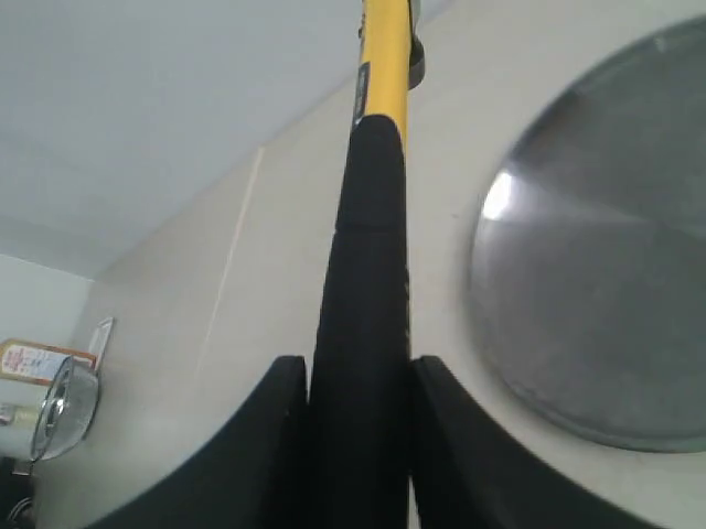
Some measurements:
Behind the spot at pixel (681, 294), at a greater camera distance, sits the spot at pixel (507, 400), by 55 millimeters.
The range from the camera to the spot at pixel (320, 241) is 553 millimeters.
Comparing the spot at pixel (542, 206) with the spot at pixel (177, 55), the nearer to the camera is the spot at pixel (542, 206).
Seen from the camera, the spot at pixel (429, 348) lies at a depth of 359 millimeters.
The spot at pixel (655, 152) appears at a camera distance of 269 millimeters.
